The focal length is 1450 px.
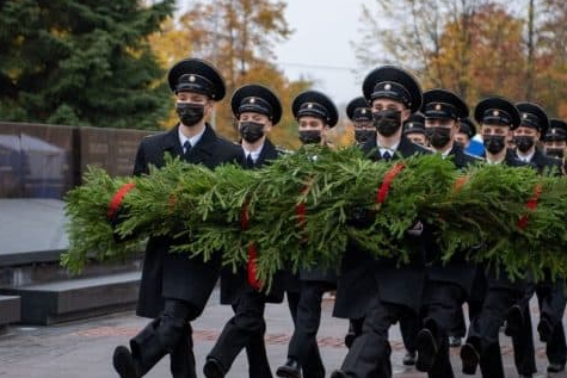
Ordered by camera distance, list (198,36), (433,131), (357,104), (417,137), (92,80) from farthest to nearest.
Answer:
(198,36), (92,80), (357,104), (417,137), (433,131)

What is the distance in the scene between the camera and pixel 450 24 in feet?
154

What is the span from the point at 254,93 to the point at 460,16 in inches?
1507

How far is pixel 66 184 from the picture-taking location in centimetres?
2321

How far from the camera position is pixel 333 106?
1168 centimetres

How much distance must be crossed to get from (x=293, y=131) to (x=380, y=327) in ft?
156

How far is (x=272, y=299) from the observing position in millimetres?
8597

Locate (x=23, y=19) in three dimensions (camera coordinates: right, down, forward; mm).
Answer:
(-5864, -3819, 32583)

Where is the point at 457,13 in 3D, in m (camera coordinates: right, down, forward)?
(5.70, -5.74, 47.37)

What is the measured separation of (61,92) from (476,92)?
18604 mm

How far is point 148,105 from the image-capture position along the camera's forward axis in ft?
111

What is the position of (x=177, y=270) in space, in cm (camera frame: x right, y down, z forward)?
(-60, 46, 813)

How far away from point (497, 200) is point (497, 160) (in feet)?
10.9

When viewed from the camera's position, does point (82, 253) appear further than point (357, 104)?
No

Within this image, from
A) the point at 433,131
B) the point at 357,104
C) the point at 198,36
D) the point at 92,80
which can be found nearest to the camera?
the point at 433,131

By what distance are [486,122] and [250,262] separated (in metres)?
3.82

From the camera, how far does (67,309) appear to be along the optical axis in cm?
1627

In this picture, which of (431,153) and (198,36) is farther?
(198,36)

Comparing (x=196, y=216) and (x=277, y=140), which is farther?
(x=277, y=140)

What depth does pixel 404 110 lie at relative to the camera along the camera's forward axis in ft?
28.3

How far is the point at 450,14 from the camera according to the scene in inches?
1870

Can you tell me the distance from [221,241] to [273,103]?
6.97 ft

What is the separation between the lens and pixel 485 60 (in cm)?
4717
